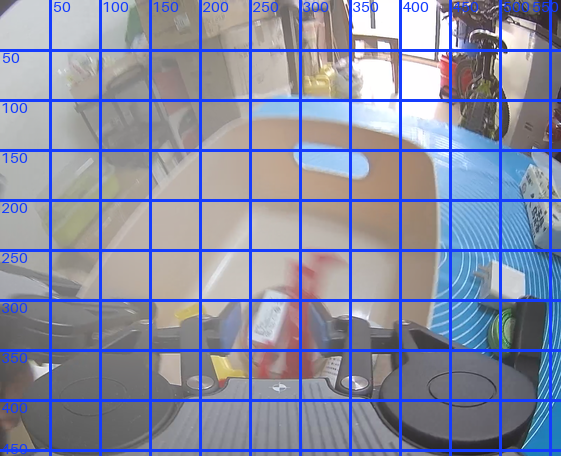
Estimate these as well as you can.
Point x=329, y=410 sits two inches from the camera.
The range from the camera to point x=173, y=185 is eight inches.
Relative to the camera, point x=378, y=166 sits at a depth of nine inches.
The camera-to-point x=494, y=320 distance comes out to seven inches.
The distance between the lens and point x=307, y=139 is ten inches.
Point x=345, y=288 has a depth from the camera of ten inches.
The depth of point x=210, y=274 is eleven inches.
